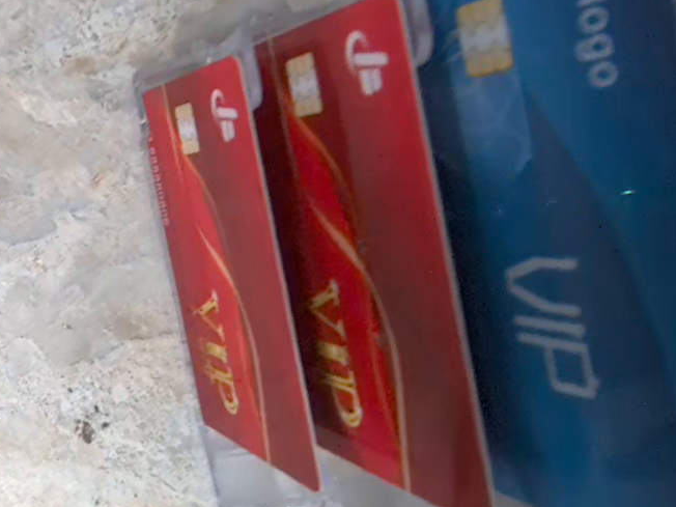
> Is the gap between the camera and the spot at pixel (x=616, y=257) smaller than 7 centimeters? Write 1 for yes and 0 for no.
0
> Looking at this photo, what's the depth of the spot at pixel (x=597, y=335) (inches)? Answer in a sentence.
The distance between the lens and the spot at pixel (x=597, y=335) is 5 inches.
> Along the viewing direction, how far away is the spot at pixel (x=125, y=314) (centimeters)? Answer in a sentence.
Measured from the camera, the spot at pixel (x=125, y=314) is 19 centimeters away.
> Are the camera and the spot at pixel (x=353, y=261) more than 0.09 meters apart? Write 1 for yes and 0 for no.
1
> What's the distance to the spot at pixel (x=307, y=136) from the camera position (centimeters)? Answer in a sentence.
The spot at pixel (x=307, y=136) has a depth from the camera of 15 centimeters.
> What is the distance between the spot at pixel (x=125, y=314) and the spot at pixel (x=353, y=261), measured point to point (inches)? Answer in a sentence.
The estimated distance from the spot at pixel (x=353, y=261) to the spot at pixel (x=125, y=314) is 3 inches.
